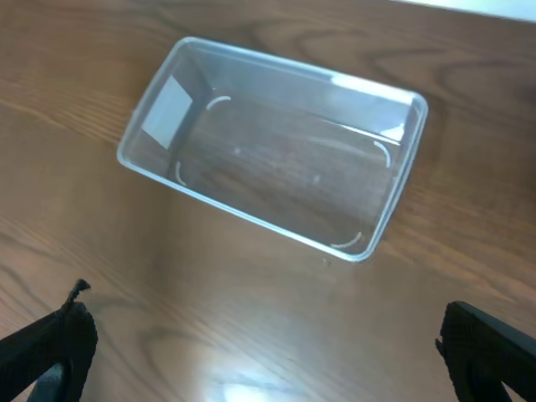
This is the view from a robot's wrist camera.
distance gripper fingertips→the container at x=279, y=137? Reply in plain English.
About 420 mm from the container.

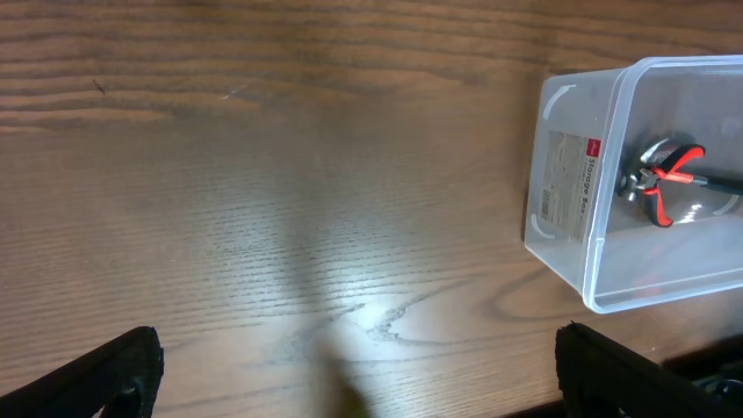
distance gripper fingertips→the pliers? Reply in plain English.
About 380 mm from the pliers.

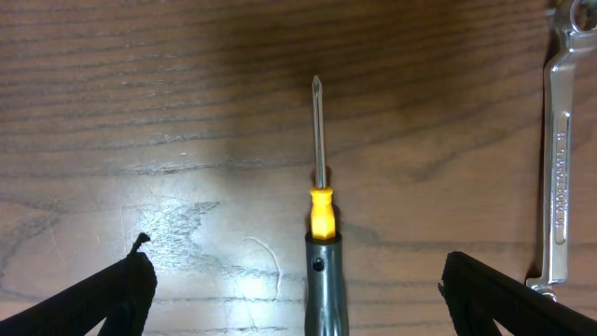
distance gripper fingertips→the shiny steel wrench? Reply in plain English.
About 161 mm from the shiny steel wrench.

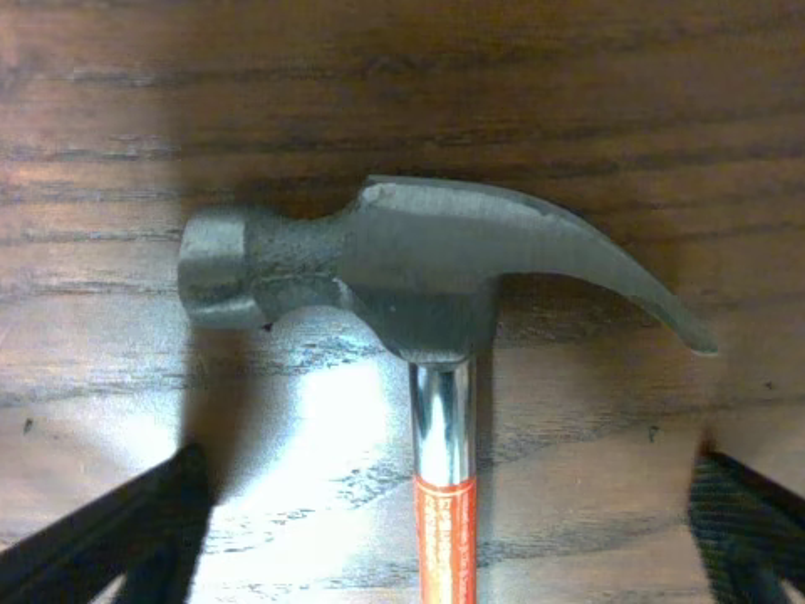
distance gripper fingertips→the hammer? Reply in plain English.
About 51 mm from the hammer.

